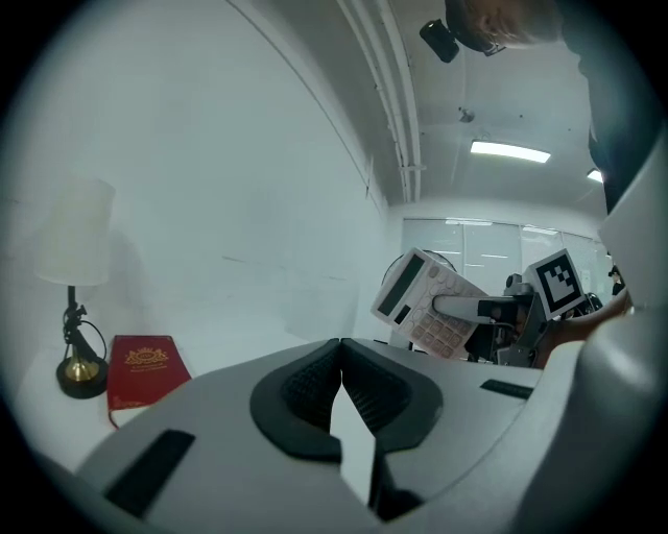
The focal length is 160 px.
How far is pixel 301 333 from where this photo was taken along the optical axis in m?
0.85

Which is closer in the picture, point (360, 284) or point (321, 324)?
point (321, 324)

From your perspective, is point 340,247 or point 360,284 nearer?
point 340,247

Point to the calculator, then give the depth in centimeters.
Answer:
(422, 301), 20.2 centimeters

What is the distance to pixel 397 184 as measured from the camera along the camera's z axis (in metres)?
2.77

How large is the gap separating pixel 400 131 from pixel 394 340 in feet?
9.67

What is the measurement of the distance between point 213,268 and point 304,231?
485 millimetres

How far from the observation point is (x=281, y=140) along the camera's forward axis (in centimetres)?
59.1

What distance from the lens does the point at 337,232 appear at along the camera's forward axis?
3.738ft

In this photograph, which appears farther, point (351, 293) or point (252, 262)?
point (351, 293)

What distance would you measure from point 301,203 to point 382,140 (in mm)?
2146

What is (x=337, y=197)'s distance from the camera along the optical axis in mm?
1096

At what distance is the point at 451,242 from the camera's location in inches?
90.00

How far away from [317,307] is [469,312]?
91.0cm

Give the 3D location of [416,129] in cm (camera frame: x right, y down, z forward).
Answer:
(85.7, -143.9, 125.6)

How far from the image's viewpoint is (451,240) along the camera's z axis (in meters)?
2.29

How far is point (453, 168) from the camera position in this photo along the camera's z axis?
2.17 metres

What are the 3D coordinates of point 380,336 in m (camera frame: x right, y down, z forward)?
(0.770, 1.246, 2.554)
